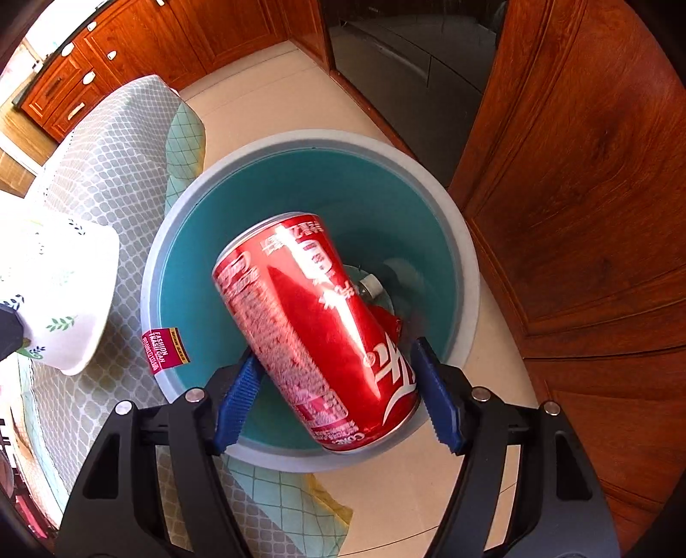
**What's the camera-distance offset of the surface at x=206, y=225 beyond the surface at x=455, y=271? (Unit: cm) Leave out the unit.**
5.7

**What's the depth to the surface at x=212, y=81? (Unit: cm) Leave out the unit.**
85.8

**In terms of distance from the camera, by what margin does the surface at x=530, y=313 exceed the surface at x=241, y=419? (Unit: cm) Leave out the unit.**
27.6

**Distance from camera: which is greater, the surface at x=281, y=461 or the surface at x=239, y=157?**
surface at x=239, y=157

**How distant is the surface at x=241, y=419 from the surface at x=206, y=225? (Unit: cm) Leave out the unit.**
17.4

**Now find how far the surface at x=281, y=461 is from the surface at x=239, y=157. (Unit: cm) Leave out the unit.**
21.0

